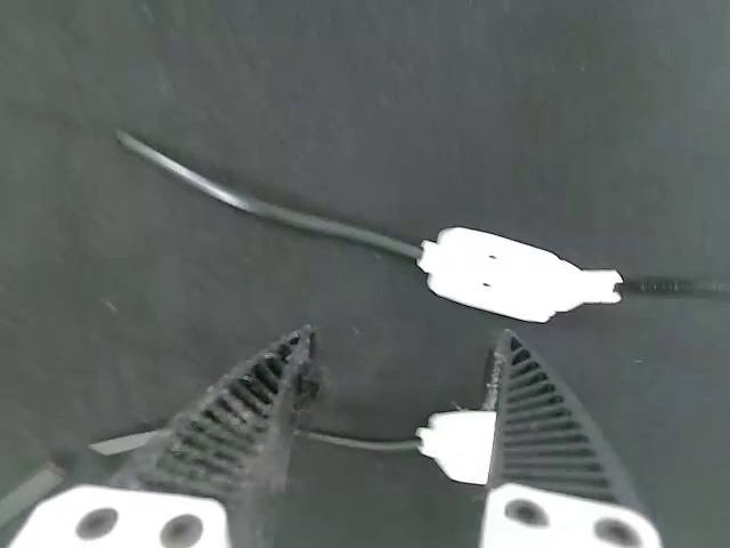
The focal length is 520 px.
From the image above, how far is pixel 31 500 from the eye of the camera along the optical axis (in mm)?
195

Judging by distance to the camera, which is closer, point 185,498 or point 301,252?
point 185,498

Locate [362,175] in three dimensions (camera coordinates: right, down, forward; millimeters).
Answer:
(2, -38, 217)

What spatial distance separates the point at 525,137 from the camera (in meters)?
0.23

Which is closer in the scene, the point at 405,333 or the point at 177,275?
the point at 177,275

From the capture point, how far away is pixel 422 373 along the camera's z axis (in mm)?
229

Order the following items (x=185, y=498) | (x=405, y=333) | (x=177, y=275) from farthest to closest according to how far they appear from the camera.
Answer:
(x=405, y=333)
(x=177, y=275)
(x=185, y=498)

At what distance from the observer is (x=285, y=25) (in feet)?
0.69

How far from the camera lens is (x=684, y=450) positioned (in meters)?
0.25

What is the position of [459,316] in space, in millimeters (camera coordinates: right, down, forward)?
(45, 22, 229)

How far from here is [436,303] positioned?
227 mm

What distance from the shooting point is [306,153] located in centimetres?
21.2

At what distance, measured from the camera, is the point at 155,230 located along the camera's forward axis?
0.20 metres

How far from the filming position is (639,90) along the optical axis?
0.24m

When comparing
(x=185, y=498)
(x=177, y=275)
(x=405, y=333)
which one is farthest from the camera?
(x=405, y=333)

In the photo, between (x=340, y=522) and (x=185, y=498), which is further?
(x=340, y=522)

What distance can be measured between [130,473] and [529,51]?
0.23 metres

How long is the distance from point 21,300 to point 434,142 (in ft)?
0.57

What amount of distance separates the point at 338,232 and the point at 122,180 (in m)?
0.09

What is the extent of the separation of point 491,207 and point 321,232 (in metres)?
0.08

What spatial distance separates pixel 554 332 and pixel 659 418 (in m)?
0.07

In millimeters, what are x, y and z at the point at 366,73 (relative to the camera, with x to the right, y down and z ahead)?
(4, -81, 218)

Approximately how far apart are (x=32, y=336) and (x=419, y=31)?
19.6 cm
